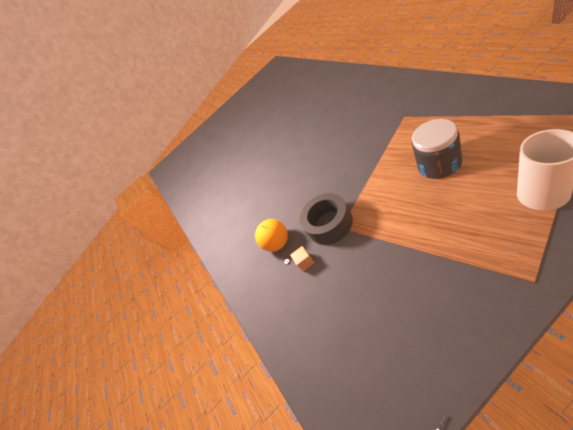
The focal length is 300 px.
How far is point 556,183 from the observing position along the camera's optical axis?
46.3 cm

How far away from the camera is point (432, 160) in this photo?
1.999 ft

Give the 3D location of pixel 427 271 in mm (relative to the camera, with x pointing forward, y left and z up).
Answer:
(553, -261, -103)

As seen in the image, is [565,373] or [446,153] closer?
[446,153]

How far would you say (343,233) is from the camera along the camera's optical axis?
0.68 metres

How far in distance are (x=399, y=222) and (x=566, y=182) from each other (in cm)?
26.8

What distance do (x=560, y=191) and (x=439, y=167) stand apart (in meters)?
0.20

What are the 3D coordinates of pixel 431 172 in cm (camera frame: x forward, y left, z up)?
(63.8, -31.0, 9.0)

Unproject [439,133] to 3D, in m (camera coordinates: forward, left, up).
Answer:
(0.596, -0.306, 0.160)

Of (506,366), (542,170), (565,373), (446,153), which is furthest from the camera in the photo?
(565,373)

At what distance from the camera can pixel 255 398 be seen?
4.625 ft

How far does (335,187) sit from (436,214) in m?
0.26

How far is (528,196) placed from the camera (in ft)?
1.68

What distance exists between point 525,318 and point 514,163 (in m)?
0.31

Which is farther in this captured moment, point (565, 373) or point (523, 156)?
point (565, 373)

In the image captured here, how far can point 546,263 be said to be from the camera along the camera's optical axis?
1.544 feet

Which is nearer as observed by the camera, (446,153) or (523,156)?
(523,156)

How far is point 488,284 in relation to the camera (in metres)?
0.49

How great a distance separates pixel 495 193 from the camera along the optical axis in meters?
0.57

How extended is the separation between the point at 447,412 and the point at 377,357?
4.67 inches

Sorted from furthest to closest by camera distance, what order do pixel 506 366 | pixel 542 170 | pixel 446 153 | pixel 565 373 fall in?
pixel 565 373
pixel 446 153
pixel 542 170
pixel 506 366

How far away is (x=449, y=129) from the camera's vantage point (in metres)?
0.59

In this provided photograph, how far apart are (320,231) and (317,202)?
3.41 inches
